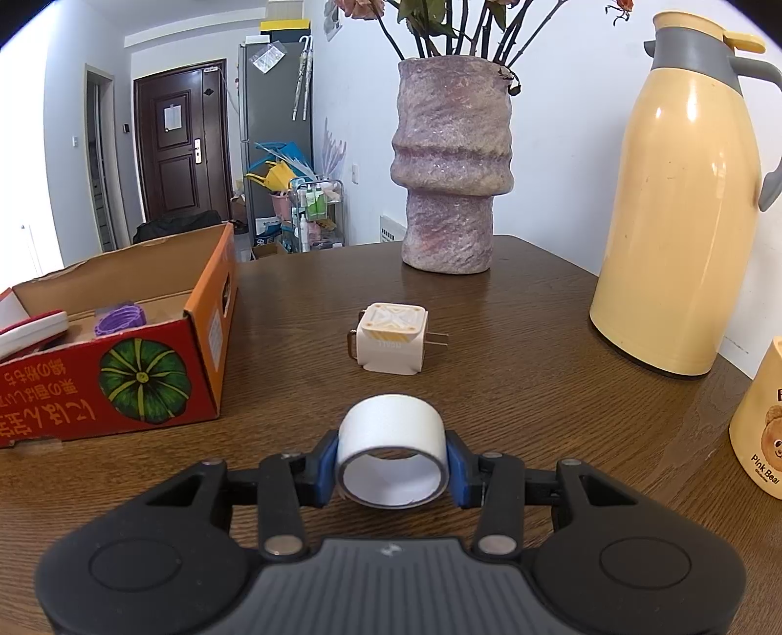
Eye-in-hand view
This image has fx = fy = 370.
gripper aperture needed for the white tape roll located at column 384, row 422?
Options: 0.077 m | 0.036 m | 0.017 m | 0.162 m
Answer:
0.036 m
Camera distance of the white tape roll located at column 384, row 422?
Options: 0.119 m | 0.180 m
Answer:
0.119 m
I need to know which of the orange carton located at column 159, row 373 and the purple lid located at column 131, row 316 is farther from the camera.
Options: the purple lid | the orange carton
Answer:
the purple lid
